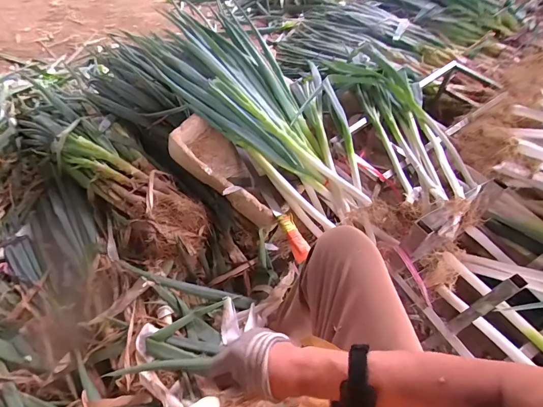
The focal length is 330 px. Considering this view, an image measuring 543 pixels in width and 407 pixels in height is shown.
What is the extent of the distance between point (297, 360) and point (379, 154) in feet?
2.82

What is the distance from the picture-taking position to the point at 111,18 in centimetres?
168.9

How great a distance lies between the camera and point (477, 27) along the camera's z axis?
1033 mm

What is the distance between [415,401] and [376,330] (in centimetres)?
13.5

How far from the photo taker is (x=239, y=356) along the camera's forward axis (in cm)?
38.2

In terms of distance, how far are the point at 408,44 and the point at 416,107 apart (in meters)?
0.46

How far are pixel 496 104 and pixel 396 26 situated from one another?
66.2 centimetres

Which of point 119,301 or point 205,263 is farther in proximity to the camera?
point 205,263

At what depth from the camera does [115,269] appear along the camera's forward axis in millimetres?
865

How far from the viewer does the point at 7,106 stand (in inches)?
46.78

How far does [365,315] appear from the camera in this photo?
0.48 m

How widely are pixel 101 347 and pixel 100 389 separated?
9.1cm

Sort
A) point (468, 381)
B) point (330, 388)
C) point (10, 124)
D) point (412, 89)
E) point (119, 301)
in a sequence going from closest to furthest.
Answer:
point (468, 381), point (330, 388), point (119, 301), point (412, 89), point (10, 124)

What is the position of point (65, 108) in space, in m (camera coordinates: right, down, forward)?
(-0.661, -0.305, 1.075)

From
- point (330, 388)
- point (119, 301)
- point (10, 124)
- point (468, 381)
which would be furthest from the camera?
point (10, 124)

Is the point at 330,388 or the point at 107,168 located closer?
the point at 330,388

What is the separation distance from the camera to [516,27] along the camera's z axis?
1001mm

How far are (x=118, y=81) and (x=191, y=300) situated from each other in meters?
0.75

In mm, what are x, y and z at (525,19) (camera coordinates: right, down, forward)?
(771, -557, 1013)

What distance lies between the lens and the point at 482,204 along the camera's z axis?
0.76 m

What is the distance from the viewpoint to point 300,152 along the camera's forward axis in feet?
2.92

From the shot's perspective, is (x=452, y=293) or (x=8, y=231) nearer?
(x=452, y=293)

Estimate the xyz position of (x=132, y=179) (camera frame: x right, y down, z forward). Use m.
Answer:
(-0.389, -0.068, 0.936)
